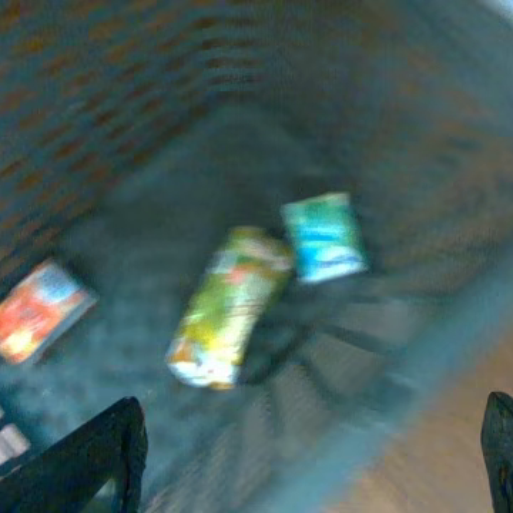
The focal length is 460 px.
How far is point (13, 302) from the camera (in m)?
0.402
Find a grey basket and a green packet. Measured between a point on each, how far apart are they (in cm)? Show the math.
Grey basket: pixel (90, 128), depth ≈ 36.0 cm
Green packet: pixel (248, 272), depth ≈ 38.4 cm
Gap in the image plane ≈ 16.5 cm
Depth gap = 38.4 − 36.0 = 2.4 cm
Straight-line distance = √(gap in the image plane² + depth gap²) = √(16.5² + 2.4²) = 16.7 cm
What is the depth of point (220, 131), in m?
0.459
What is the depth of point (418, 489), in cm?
44.0
